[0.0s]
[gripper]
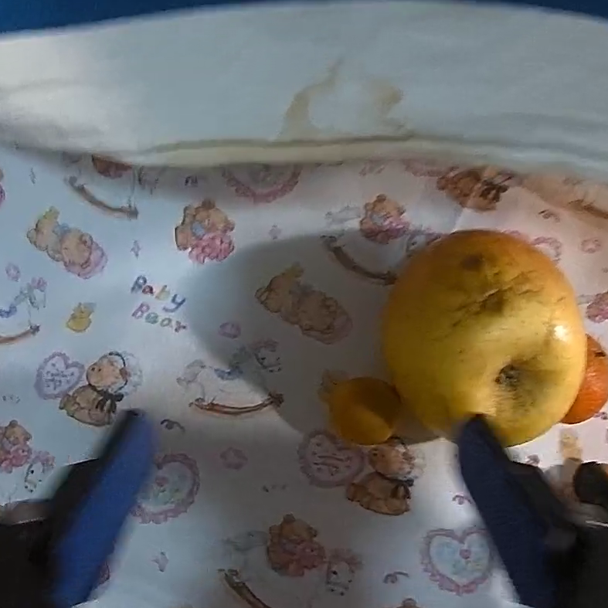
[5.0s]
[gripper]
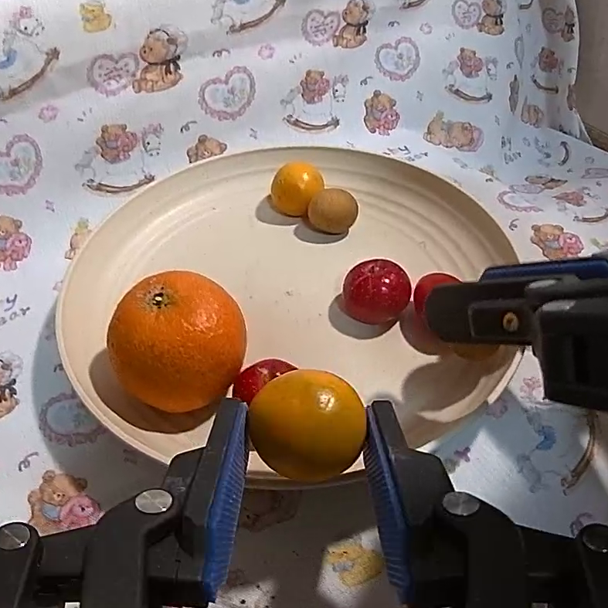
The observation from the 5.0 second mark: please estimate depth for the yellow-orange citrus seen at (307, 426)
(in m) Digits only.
0.106

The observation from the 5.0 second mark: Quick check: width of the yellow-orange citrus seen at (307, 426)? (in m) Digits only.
0.028

